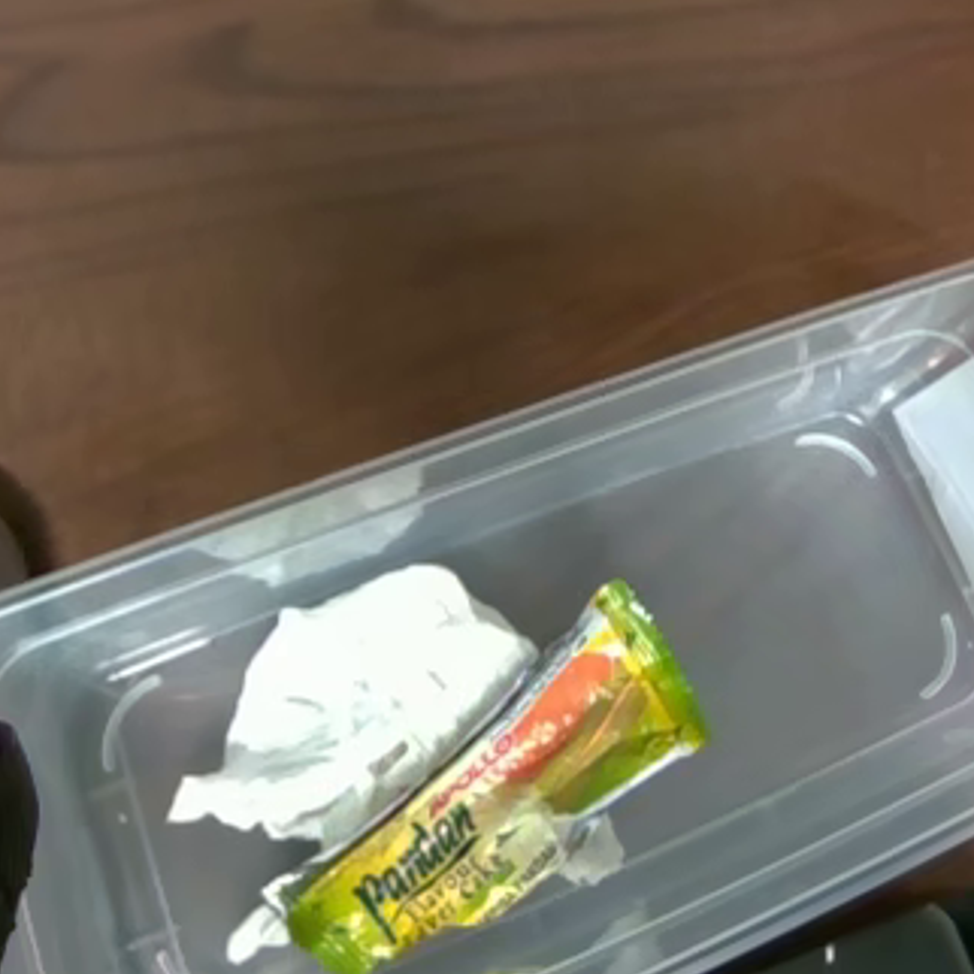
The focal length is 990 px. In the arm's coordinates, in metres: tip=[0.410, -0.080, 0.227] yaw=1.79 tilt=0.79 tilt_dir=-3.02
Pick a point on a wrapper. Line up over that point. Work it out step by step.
Wrapper: pixel (506, 787)
Where the gripper would land: (429, 808)
Gap right in the picture ≈ 0.022 m
Gap up in the picture ≈ 0.006 m
Picture right, in the arm's axes = (cos(yaw), sin(yaw)) = (cos(1.79), sin(1.79)) = (-0.217, 0.976)
Picture up, in the arm's axes = (-sin(yaw), cos(yaw)) = (-0.976, -0.217)
Move = gap right × picture right + gap up × picture up = 0.022 × (-0.217, 0.976) + 0.006 × (-0.976, -0.217) = (-0.011, 0.020) m
Goal = tip + move = (0.410, -0.080) + (-0.011, 0.020) = (0.399, -0.060) m
Length of the move = √((-0.011)² + 0.020²) = 0.023 m
Lined up to begin with (within 0.02 m)? 0.023 ≥ 0.02, so no
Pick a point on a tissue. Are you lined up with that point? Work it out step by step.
Tissue: pixel (358, 700)
Where the gripper would land: (429, 808)
Gap right in the picture ≈ -0.022 m
Gap up in the picture ≈ 0.030 m
Picture right, in the arm's axes = (cos(yaw), sin(yaw)) = (cos(1.79), sin(1.79)) = (-0.217, 0.976)
Picture up, in the arm's axes = (-sin(yaw), cos(yaw)) = (-0.976, -0.217)
Move = gap right × picture right + gap up × picture up = -0.022 × (-0.217, 0.976) + 0.030 × (-0.976, -0.217) = (-0.025, -0.028) m
Goal = tip + move = (0.410, -0.080) + (-0.025, -0.028) = (0.385, -0.108) m
Length of the move = √((-0.025)² + (-0.028)²) = 0.038 m
Lined up (within 0.02 m)? 0.038 ≥ 0.02, so no
